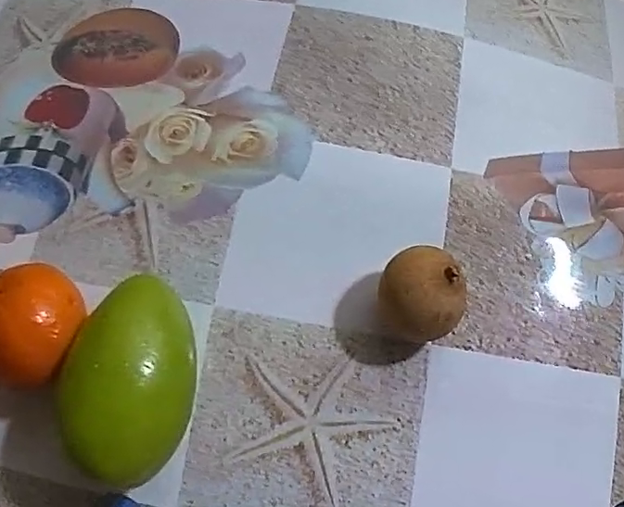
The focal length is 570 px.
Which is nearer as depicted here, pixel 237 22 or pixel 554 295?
pixel 554 295

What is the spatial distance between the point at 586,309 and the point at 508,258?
3.2cm

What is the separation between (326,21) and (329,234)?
0.290ft

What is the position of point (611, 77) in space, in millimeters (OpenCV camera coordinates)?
(121, -77, 206)

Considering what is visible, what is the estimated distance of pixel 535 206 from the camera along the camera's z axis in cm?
18.2

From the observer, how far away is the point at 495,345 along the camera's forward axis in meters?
0.166

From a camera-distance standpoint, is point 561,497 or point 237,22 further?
point 237,22

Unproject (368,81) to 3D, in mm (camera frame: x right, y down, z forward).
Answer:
(19, -62, 197)

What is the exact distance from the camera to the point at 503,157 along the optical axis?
0.189 metres

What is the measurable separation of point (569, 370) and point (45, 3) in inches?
9.82

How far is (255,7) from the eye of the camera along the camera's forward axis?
0.208 m

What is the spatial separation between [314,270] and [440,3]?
0.125 meters

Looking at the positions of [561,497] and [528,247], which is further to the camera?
[528,247]

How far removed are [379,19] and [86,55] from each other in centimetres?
11.3

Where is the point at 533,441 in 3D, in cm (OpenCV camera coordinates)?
(6.7, 5.6, 15.6)

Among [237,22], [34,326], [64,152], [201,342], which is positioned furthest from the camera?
[237,22]

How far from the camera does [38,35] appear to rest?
204 millimetres

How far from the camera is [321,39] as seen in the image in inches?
7.99

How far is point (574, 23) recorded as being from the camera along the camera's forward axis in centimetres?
21.5

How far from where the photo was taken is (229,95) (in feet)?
0.637

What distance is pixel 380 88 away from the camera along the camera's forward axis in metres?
0.196

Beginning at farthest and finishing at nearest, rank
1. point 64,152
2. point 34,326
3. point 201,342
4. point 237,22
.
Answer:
point 237,22 > point 64,152 > point 201,342 > point 34,326

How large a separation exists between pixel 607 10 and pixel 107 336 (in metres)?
0.243
